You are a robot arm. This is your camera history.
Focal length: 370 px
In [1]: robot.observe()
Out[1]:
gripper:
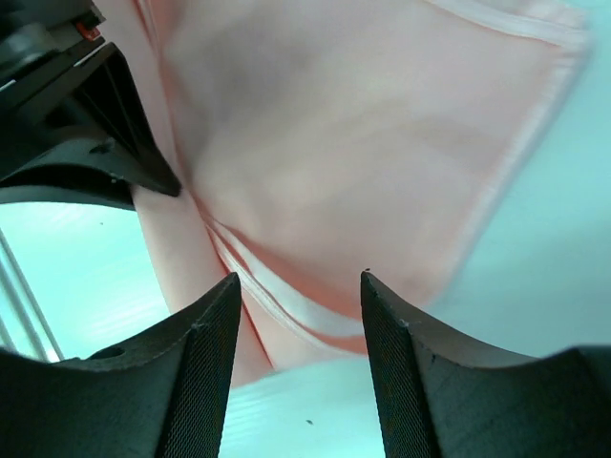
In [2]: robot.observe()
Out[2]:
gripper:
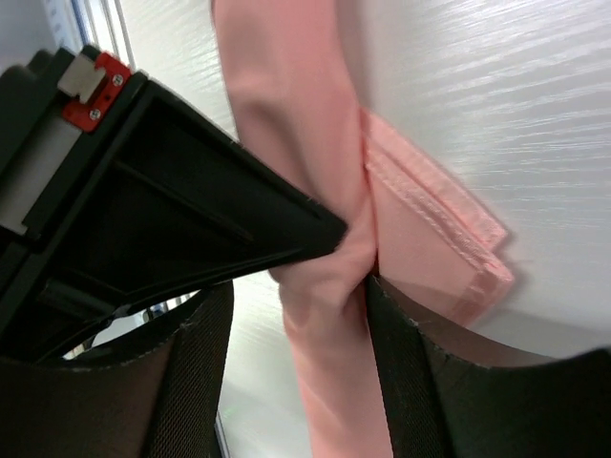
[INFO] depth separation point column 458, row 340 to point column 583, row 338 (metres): 0.02
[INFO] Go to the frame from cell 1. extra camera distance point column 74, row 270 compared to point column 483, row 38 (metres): 0.10
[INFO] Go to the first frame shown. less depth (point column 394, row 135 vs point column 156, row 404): point column 156, row 404
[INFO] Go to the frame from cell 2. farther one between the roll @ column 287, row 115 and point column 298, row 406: point column 298, row 406
